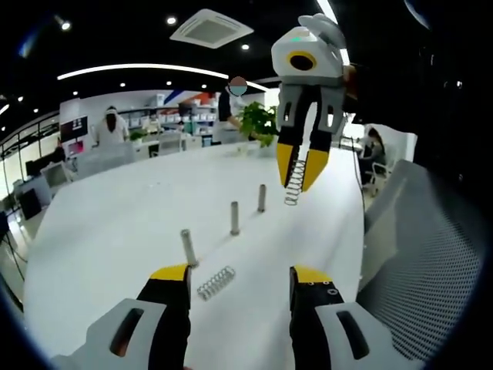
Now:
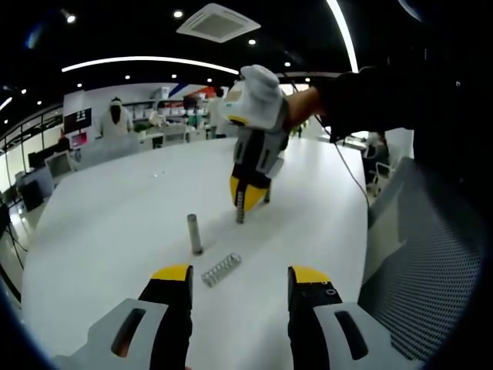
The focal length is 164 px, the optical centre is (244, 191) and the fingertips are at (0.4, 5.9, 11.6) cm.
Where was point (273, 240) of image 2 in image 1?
[269, 249]
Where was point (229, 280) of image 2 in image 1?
[224, 293]
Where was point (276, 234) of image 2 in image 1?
[273, 243]
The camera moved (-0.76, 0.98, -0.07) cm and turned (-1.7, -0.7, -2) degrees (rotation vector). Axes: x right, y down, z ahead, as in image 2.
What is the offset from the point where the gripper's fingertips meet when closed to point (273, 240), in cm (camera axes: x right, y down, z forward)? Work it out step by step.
Same point in image 1: (269, 249)
Lens distortion: small
Without the rotation = (269, 249) rotated by (1.7, 0.7, 2) degrees = (269, 245)
Disparity in y = 245 - 240 = 5 px, too small to triangulate
Estimated depth ≈ 23.7 cm
Right of the camera ≈ 4.4 cm
Down from the camera ≈ 7.4 cm
Offset = (right, down, depth) - fingertips = (4.4, 7.4, 23.7) - (0.4, 5.9, 11.6) = (4.0, 1.5, 12.1) cm
Would closing now pinch that exact spot? no
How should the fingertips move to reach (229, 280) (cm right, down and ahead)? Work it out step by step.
Same point in image 1: (224, 293)
Lens distortion: too large to triangulate
Estimated depth ≈ 16.9 cm
Right of the camera ≈ -1.6 cm
Down from the camera ≈ 10.3 cm
Offset = (right, down, depth) - fingertips = (-1.6, 10.3, 16.9) - (0.4, 5.9, 11.6) = (-2.0, 4.4, 5.3) cm
Would closing now pinch that exact spot? no
